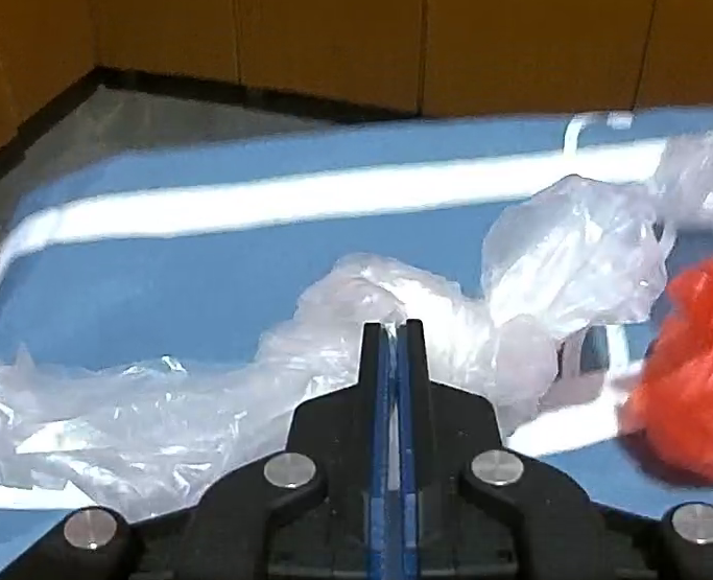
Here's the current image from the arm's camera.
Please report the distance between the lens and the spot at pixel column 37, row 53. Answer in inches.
44.7 in from the camera.
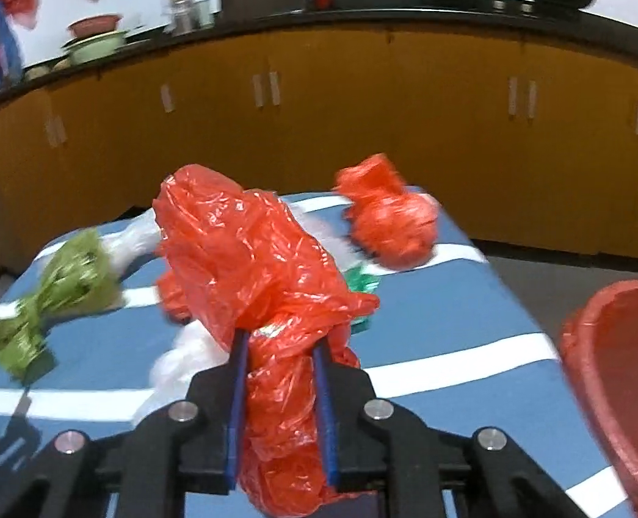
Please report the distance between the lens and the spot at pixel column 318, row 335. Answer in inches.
4.5 in from the camera.
